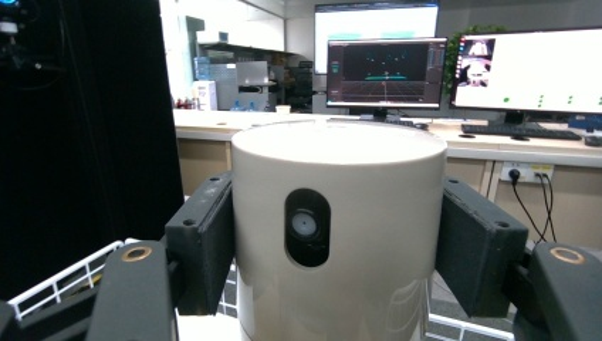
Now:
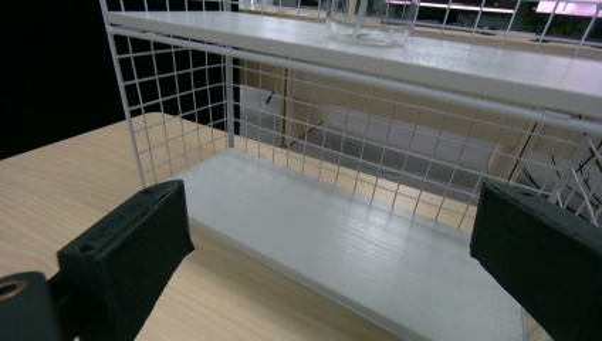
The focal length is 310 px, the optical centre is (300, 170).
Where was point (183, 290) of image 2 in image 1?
out of view
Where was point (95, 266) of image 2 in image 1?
on the gripper
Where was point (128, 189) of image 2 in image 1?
out of view
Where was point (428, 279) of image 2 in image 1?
out of view
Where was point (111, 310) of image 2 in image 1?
on the gripper
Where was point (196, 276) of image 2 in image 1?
out of view
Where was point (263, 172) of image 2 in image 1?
out of view
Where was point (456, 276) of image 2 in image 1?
out of view
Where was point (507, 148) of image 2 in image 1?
hidden
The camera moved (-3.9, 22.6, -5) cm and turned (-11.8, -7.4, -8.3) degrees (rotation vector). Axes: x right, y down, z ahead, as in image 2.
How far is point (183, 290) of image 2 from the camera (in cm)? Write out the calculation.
In image 1: out of view, so can't triangulate
Depth by eye ≈ 26.8 cm
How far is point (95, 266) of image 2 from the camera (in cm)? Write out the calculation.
In image 1: it moves with the camera, so can't triangulate
Depth by eye ≈ 5.6 cm
